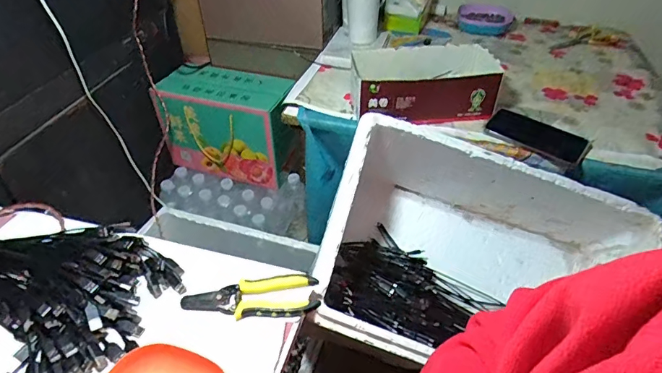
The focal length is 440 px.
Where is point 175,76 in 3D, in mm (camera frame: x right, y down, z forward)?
(-397, -279, 1113)

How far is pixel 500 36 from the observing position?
3.541ft

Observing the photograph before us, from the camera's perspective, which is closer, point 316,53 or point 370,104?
point 370,104

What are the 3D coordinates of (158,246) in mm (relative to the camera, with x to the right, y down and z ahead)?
(-245, 85, 622)

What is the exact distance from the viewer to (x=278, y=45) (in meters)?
0.999

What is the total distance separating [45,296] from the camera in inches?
21.14

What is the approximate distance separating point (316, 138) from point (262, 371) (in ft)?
1.575

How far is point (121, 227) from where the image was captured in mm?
646

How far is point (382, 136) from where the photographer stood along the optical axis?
0.727 meters

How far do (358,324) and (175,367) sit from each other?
22.9cm

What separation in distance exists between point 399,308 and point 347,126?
0.337m

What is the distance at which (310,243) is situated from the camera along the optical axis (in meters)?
1.019

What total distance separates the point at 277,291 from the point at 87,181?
0.573m

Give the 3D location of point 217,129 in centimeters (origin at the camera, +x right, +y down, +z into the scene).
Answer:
(-27.6, -13.7, 105.9)

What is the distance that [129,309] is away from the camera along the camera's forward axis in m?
0.539

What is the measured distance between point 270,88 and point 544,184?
0.621 m

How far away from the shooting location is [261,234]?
40.01 inches

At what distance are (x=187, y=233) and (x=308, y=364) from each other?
1.471 feet

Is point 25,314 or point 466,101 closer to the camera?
point 25,314

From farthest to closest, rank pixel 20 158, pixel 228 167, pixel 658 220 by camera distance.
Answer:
pixel 228 167 > pixel 20 158 > pixel 658 220

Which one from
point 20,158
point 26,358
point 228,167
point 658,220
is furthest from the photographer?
point 228,167

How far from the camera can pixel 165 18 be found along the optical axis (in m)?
1.047

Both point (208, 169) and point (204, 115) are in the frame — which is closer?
point (204, 115)
